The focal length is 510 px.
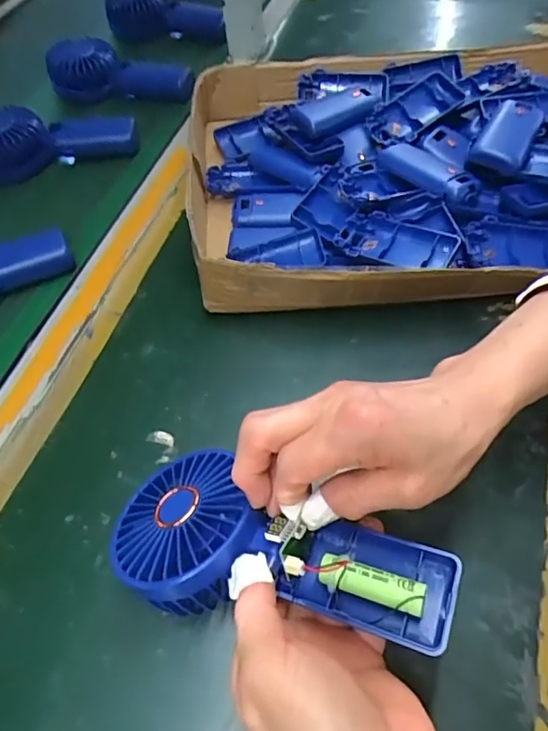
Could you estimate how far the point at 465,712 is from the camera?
26.4 centimetres

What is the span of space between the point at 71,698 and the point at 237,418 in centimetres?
18.9

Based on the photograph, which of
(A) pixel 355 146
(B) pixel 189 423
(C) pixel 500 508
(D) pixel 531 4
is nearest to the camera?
(C) pixel 500 508

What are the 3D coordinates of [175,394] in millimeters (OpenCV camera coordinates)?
(-74, 22, 382)

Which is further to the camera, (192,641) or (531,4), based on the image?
(531,4)

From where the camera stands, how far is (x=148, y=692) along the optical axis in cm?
28.0

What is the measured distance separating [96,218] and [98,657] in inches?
20.26

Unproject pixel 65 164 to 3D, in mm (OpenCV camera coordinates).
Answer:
(-240, -231, 590)

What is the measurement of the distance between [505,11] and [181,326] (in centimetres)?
65.5

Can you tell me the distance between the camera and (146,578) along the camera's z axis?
252 mm

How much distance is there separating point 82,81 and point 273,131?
298mm

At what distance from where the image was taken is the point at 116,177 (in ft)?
1.992

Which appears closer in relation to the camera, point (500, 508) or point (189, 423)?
point (500, 508)

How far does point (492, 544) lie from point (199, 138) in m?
0.469

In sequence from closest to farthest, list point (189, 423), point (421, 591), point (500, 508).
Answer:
1. point (421, 591)
2. point (500, 508)
3. point (189, 423)

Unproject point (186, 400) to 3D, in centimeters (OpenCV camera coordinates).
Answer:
(-6.4, 2.6, 37.9)

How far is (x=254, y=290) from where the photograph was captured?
391 mm

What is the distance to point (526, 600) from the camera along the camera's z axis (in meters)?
0.290

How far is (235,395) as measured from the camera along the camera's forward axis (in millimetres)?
378

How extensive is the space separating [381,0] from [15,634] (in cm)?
90.0

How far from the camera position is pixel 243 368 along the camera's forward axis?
1.284 ft

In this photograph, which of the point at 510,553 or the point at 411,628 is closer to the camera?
the point at 411,628

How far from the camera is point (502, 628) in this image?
28.5 cm
